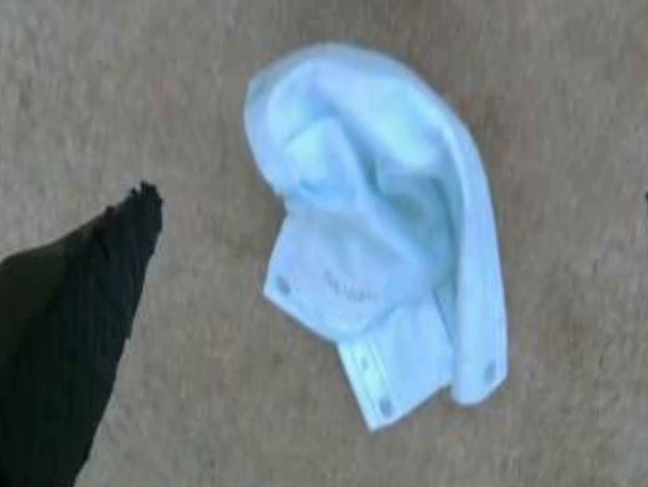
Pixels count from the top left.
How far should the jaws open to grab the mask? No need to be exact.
9 centimeters
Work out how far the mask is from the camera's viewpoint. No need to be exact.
22 centimeters
